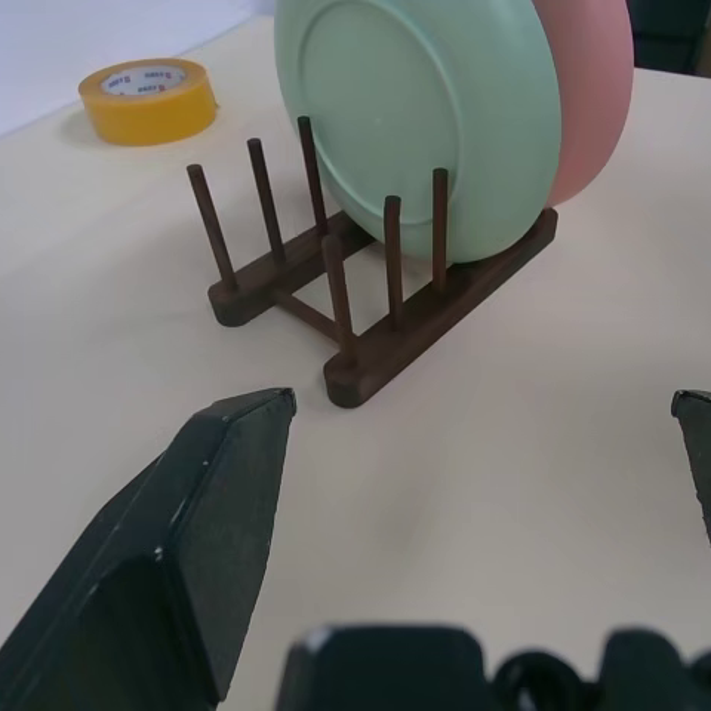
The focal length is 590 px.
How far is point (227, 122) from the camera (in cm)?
51.0
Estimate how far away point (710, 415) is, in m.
0.09
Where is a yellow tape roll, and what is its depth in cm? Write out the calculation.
Location: (151, 101)
Edges: (88, 113), (212, 90)
Apparent size = √((212 − 88)² + (113 − 90)²) = 126 px
Physical size ≈ 9.9 cm
Depth = focal length × physical size / apparent size = 590 × 9.9 / 126 = 46.4 cm
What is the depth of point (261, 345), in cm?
31.3
